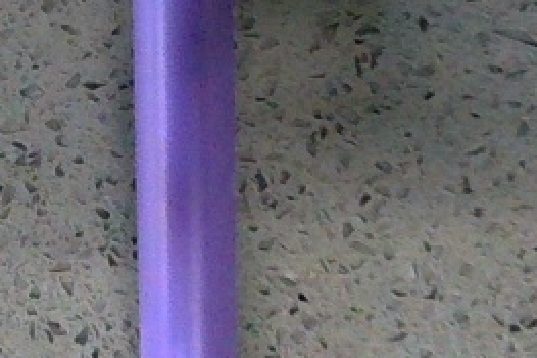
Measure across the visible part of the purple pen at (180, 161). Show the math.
True size ≈ 1.4 cm
Edges: (137, 162), (233, 161)
Size in pixels = sqrt((233 - 137)^2 + (162 - 161)^2) = 96 px
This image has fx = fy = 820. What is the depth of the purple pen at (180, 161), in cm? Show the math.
Distance = focal length * true size / size in pixels = 820 * 1.4 / 96 = 12.0 cm
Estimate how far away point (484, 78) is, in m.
0.135
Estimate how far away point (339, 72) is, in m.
0.134
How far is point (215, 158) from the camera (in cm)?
12.2
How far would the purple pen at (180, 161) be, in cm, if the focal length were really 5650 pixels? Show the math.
Distance = focal length * true size / size in pixels = 5650 * 1.4 / 96 = 82.4 cm
